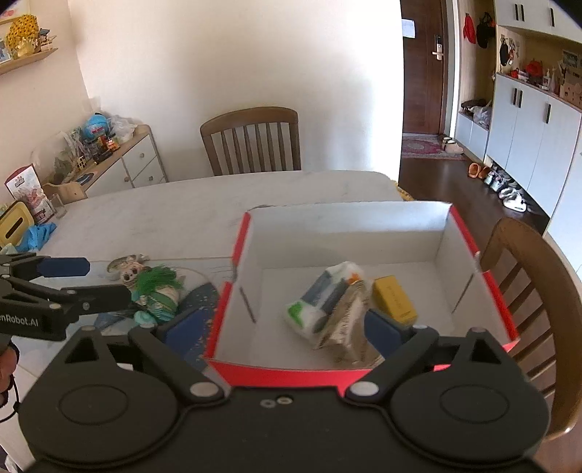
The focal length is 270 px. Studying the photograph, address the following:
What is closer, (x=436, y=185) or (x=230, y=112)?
(x=230, y=112)

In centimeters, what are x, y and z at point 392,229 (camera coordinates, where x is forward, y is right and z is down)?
(34.8, 14.6, -2.7)

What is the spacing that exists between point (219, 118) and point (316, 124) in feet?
1.482

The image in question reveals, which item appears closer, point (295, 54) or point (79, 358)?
point (79, 358)

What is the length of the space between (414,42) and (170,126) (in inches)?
97.47

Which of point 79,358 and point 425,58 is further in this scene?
point 425,58

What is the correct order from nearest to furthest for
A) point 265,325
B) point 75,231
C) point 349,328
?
point 349,328 → point 265,325 → point 75,231

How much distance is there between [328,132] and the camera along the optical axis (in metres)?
1.215

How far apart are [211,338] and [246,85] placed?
1.186 m

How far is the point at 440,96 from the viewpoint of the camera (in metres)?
2.254

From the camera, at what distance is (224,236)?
491 millimetres

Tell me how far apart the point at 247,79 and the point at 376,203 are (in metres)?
1.050

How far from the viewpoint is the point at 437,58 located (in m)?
1.965

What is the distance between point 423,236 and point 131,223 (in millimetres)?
611

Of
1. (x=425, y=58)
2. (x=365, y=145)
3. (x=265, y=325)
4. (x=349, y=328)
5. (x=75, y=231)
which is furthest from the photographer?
(x=425, y=58)

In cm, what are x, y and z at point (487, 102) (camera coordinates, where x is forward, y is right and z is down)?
(189.0, 207.5, -150.0)

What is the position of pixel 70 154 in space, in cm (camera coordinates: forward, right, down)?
(89.3, -98.7, -43.1)

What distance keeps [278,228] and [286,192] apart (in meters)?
0.233

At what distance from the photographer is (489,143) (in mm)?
1766

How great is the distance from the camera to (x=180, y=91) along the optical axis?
107.0 cm

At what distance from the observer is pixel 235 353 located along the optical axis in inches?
10.32

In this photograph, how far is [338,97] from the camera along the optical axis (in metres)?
1.088

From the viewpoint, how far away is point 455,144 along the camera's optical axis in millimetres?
2213
